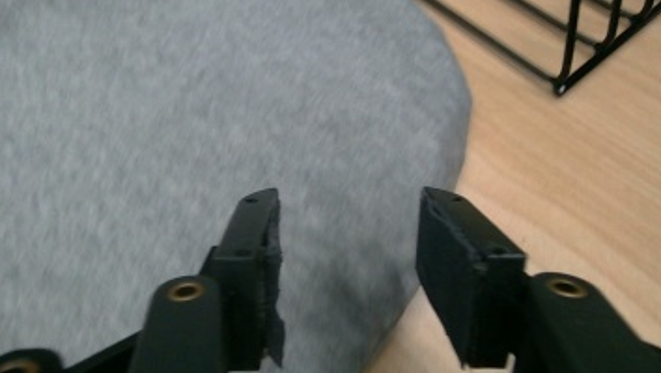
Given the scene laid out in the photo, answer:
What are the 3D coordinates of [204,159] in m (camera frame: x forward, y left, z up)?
(0.149, 0.047, 0.010)

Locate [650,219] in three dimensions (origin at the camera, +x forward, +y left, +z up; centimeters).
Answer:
(14.7, -11.3, -1.2)

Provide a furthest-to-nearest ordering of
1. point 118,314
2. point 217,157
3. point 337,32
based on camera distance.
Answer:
point 337,32
point 217,157
point 118,314

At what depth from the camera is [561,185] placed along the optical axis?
0.152 m

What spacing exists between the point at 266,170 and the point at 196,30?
8.3 cm

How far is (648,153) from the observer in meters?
0.161

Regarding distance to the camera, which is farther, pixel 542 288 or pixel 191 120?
pixel 191 120

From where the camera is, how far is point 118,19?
184 mm

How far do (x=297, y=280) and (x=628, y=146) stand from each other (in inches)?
5.47

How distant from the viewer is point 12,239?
12.9cm

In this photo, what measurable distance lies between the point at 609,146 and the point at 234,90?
0.493 ft

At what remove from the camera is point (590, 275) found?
0.135 meters

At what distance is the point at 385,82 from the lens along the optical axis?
17.2 centimetres

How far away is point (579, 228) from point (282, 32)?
0.471 ft

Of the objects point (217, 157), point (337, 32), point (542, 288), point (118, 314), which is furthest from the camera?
point (337, 32)

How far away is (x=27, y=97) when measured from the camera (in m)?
0.158

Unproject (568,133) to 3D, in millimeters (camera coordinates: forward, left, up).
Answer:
(164, -94, 21)

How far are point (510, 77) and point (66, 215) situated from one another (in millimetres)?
182

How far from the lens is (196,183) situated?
0.144 m

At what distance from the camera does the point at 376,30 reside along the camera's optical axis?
0.188 meters

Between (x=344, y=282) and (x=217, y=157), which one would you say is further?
(x=217, y=157)

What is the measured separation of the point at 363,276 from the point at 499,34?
135 mm

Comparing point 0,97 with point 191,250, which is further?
point 0,97
